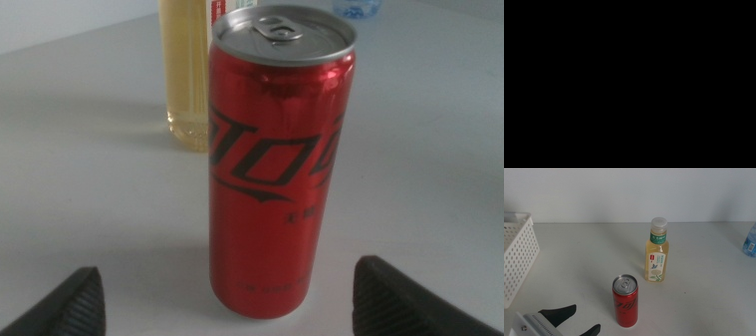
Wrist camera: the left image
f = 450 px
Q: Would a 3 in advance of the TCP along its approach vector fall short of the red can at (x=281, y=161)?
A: Nope
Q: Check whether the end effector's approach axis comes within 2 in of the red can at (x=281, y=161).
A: Yep
